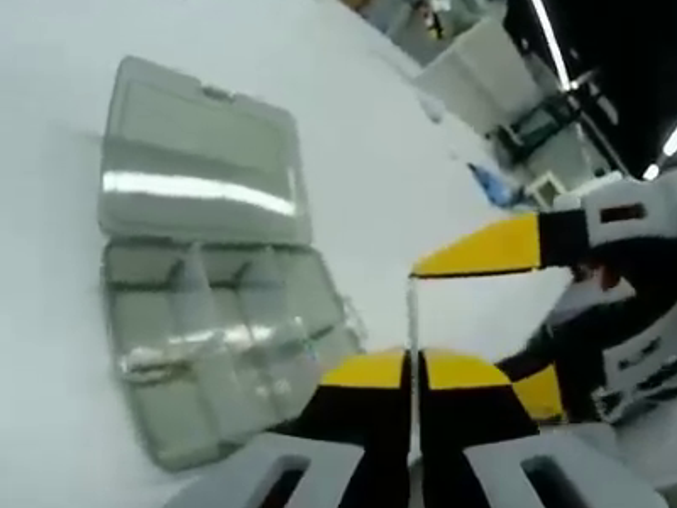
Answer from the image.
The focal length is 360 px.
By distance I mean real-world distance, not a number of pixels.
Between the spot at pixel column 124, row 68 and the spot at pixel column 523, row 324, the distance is 0.733 meters.
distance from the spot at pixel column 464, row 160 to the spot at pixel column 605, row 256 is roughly 1.001 meters
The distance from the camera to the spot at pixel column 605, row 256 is 0.124 meters.
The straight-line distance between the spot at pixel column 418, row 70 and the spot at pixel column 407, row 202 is 1.114 meters.
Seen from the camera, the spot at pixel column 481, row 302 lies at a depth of 0.558 meters.
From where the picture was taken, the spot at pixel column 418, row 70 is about 1.387 meters away.
